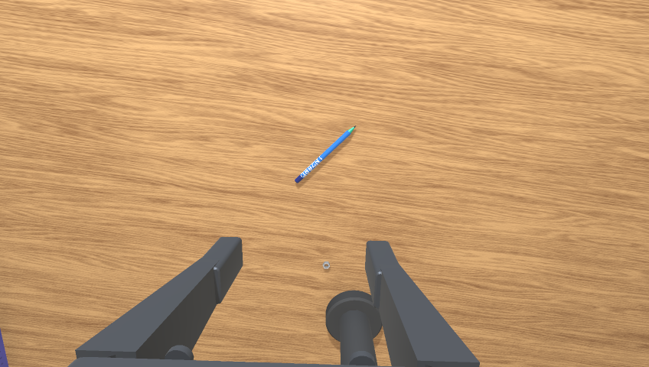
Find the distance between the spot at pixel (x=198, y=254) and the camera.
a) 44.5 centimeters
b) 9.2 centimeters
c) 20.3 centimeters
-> a
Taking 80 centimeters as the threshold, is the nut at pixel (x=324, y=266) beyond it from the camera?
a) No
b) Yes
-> a
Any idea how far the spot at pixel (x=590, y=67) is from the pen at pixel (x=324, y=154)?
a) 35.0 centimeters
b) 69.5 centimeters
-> a
